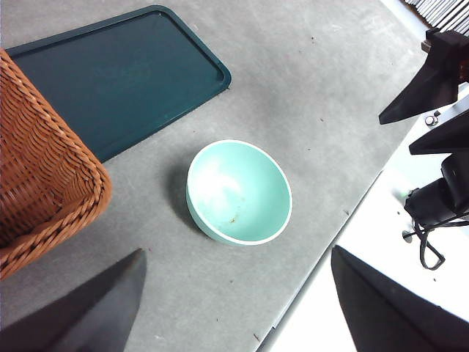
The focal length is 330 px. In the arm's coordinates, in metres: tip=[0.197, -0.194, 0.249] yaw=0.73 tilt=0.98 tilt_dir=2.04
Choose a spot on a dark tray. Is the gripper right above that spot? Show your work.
Dark tray: pixel (118, 81)
Going straight down, the gripper lands at: (152, 339)
Gap right in the picture ≈ -0.082 m
Gap up in the picture ≈ 0.279 m
Picture right, in the arm's axes = (cos(yaw), sin(yaw)) = (cos(0.73), sin(0.73)) = (0.745, 0.667)
Picture up, in the arm's axes = (-sin(yaw), cos(yaw)) = (-0.667, 0.745)
Move = gap right × picture right + gap up × picture up = -0.082 × (0.745, 0.667) + 0.279 × (-0.667, 0.745) = (-0.247, 0.153) m
New position = tip + move = (0.197, -0.194) + (-0.247, 0.153) = (-0.050, -0.041) m
Length of the move = √((-0.247)² + 0.153²) = 0.291 m
Lined up (within 0.02 m)? 0.291 ≥ 0.02, so no
